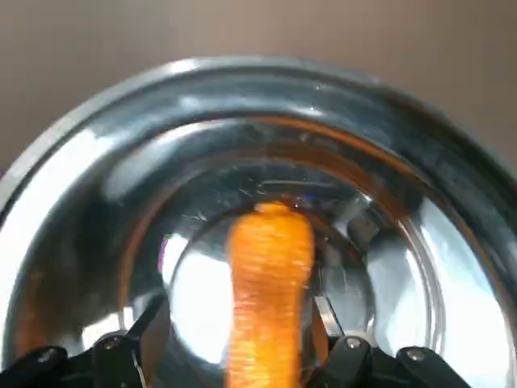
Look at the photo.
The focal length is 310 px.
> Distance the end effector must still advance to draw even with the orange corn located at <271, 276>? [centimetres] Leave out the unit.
1.2
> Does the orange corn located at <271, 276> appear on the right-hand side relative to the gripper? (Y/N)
Y
